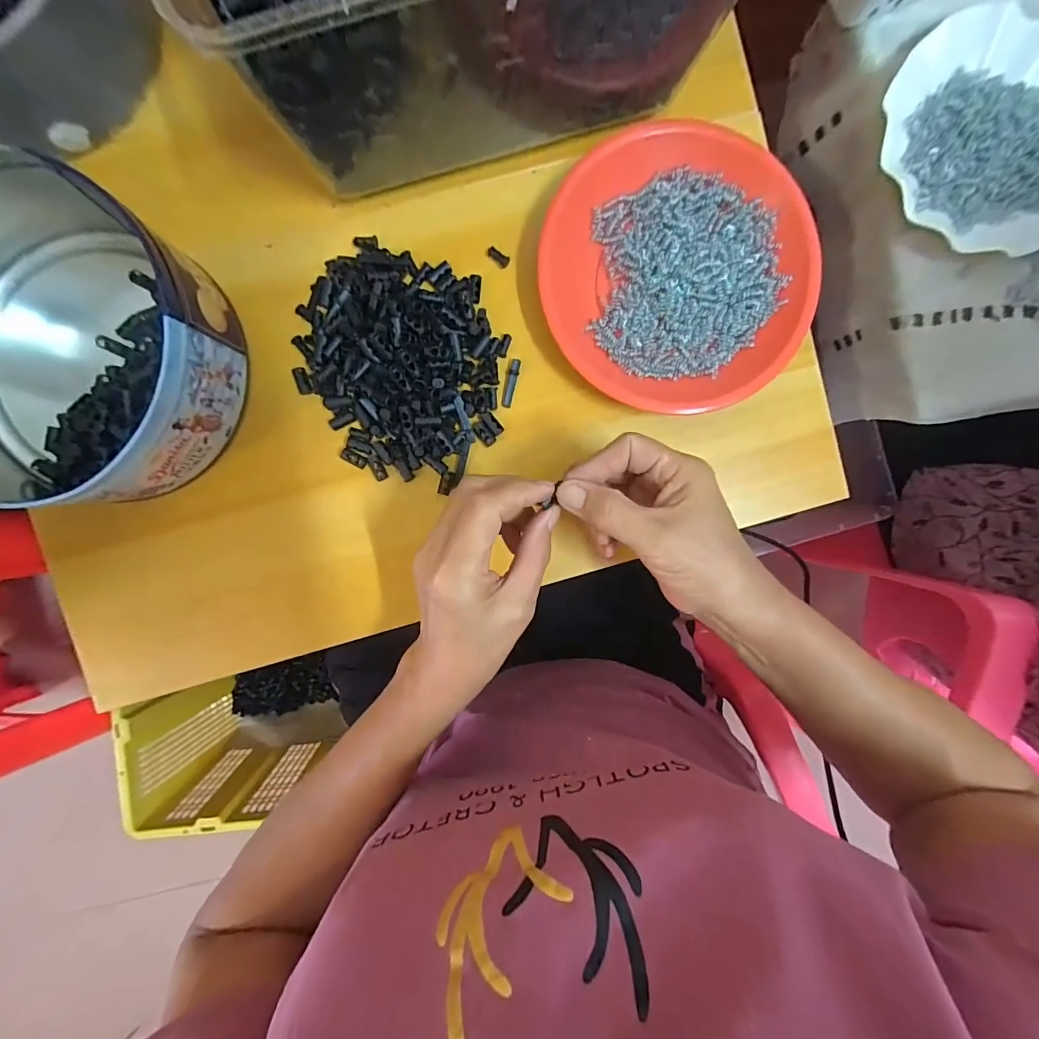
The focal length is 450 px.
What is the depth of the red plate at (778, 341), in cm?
32.9
